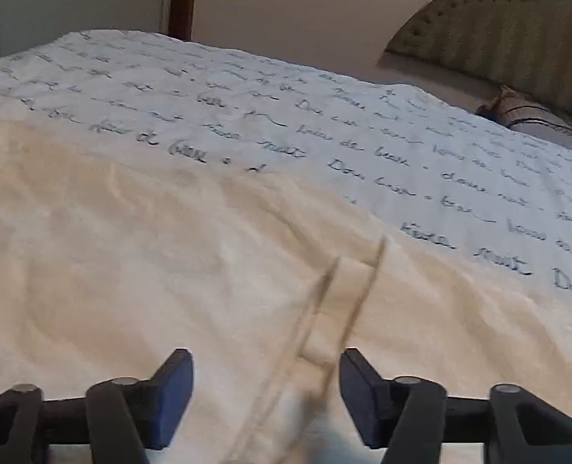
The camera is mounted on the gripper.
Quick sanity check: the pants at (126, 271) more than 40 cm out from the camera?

Nope

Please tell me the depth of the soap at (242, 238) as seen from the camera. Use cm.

No soap visible

